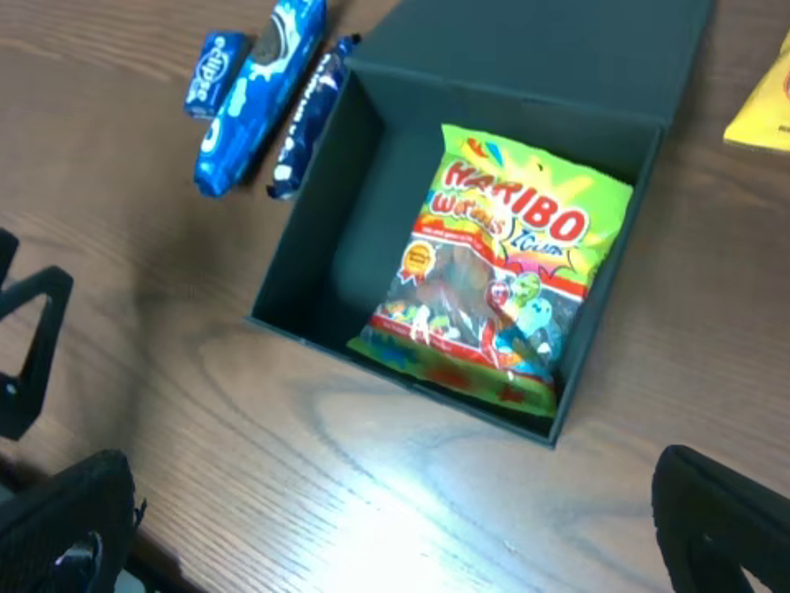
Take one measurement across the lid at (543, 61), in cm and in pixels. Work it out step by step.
Actual size ≈ 20.4 cm
Opposite edges: (351, 61), (692, 61)
Apparent size = 692 − 351 = 341 px
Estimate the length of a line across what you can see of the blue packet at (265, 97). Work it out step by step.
Actual size ≈ 4.2 cm
Opposite edges: (236, 81), (283, 107)
Apparent size = √((283 − 236)² + (107 − 81)²) = 54 px
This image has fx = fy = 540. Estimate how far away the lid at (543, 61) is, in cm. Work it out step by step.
Depth = focal length × actual size ÷ apparent size = 540 × 20.4 ÷ 341 = 32.3 cm
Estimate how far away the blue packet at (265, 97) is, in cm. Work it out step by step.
Depth = focal length × actual size ÷ apparent size = 540 × 4.2 ÷ 54 = 42.0 cm
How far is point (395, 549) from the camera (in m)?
0.359
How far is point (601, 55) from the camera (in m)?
0.319
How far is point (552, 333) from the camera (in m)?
0.339
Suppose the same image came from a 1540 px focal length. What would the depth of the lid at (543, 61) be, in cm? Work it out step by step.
Depth = focal length × actual size ÷ apparent size = 1540 × 20.4 ÷ 341 = 92.1 cm
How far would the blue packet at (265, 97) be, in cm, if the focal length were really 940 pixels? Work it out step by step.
Depth = focal length × actual size ÷ apparent size = 940 × 4.2 ÷ 54 = 73.1 cm
